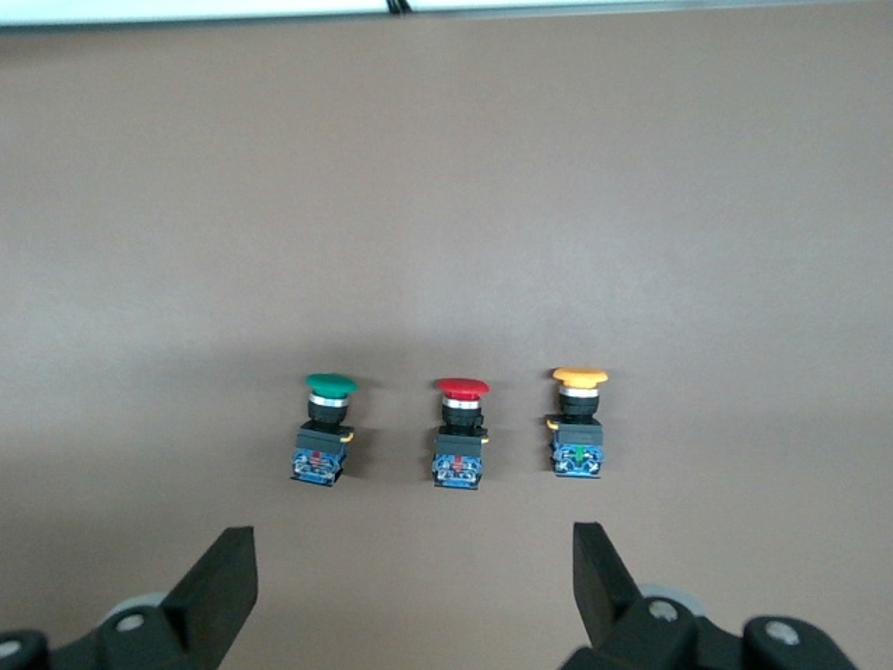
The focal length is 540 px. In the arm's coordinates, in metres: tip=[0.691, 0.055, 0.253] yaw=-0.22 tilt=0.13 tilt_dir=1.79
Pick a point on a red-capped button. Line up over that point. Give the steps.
Red-capped button: at (456, 390)
Spot straight below the gripper: (449, 420)
Offset right in the picture ≈ 0.005 m
Offset up in the picture ≈ 0.022 m
Picture right, in the arm's axes = (cos(yaw), sin(yaw)) = (cos(-0.22), sin(-0.22)) = (0.976, -0.218)
Picture up, in the arm's axes = (-sin(yaw), cos(yaw)) = (0.218, 0.976)
Move = offset right × picture right + offset up × picture up = 0.005 × (0.976, -0.218) + 0.022 × (0.218, 0.976) = (0.010, 0.020) m
Target = tip + move = (0.691, 0.055) + (0.010, 0.020) = (0.701, 0.075) m
Length of the move = √(0.010² + 0.020²) = 0.022 m
Lined up before moving (within 0.02 m)? 0.022 ≥ 0.02, so no
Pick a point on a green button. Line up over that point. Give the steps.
Green button: at (332, 387)
Spot straight below the gripper: (449, 420)
Offset right in the picture ≈ -0.084 m
Offset up in the picture ≈ 0.024 m
Picture right, in the arm's axes = (cos(yaw), sin(yaw)) = (cos(-0.22), sin(-0.22)) = (0.976, -0.218)
Picture up, in the arm's axes = (-sin(yaw), cos(yaw)) = (0.218, 0.976)
Move = offset right × picture right + offset up × picture up = -0.084 × (0.976, -0.218) + 0.024 × (0.218, 0.976) = (-0.077, 0.042) m
Target = tip + move = (0.691, 0.055) + (-0.077, 0.042) = (0.614, 0.097) m
Length of the move = √((-0.077)² + 0.042²) = 0.088 m
Lined up before moving (within 0.02 m)? 0.088 ≥ 0.02, so no
